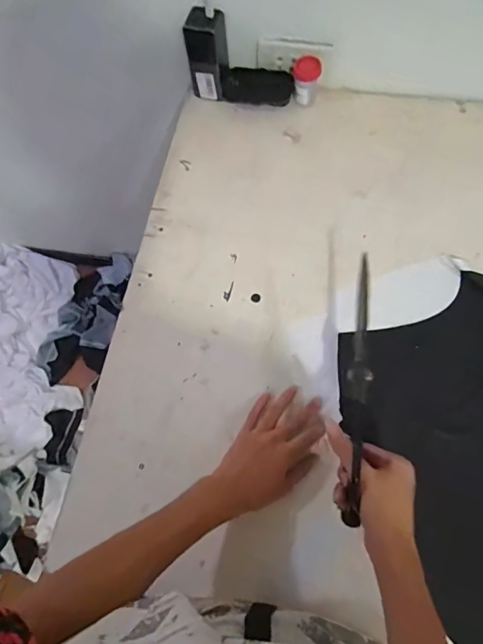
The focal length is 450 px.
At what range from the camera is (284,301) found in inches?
25.44

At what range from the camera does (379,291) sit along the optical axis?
2.118ft

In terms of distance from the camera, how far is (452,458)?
545 mm

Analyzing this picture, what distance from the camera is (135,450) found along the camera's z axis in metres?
0.578

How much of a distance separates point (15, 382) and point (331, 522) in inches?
49.83

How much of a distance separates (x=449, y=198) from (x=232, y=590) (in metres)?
0.635

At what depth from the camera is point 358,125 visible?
2.496 feet

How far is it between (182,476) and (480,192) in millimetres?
620

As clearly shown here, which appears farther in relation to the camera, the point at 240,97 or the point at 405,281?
the point at 240,97

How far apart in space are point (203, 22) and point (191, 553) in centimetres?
76.4

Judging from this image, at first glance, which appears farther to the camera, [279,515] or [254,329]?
[254,329]

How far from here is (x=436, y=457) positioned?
1.808 feet

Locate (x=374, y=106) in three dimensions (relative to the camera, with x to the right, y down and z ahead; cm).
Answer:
(22.7, -36.8, 77.2)

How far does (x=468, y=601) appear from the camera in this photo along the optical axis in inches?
19.45

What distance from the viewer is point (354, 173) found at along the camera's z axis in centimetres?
72.6

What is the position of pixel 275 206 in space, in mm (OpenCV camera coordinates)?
(54, -184, 719)

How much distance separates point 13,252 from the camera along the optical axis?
1627 millimetres

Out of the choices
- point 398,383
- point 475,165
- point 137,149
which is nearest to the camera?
point 398,383

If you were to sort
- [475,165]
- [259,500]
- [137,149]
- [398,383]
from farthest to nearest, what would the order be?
[137,149], [475,165], [398,383], [259,500]

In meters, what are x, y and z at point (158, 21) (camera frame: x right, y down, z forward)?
(-0.241, -0.875, 1.315)

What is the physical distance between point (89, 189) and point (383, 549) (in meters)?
1.523

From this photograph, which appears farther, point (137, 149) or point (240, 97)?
point (137, 149)

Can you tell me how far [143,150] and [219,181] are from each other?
937mm
